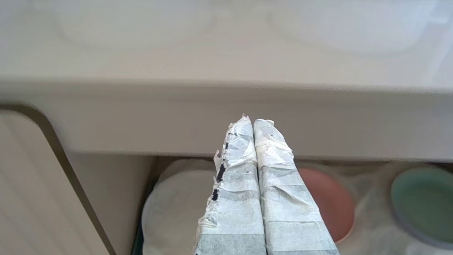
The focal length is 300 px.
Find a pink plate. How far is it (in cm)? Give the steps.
Location: (327, 203)
Edge pixels: (318, 170), (349, 232)
Span in pixels = √((349 - 318)² + (232 - 170)²) = 69 px
Actual span ≈ 16.3 cm
Depth = focal length · actual span / span in pixels = 300 · 16.3 / 69 = 70.9 cm
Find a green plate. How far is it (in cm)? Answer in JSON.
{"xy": [440, 208], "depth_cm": 67.6}
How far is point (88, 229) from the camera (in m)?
0.45
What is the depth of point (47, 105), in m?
0.28
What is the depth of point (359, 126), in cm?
29.7
